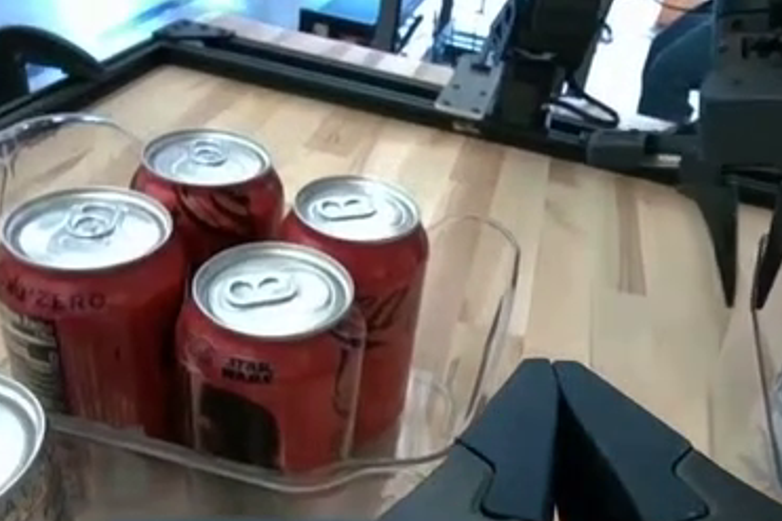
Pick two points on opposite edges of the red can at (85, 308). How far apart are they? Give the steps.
Physical size ≈ 8.6 cm
Edge pixels: (79, 415), (93, 188)
Size in pixels = √((93 − 79)² + (415 − 188)²) = 227 px
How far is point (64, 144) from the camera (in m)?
0.525
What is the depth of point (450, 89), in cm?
73.0
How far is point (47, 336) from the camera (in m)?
0.234
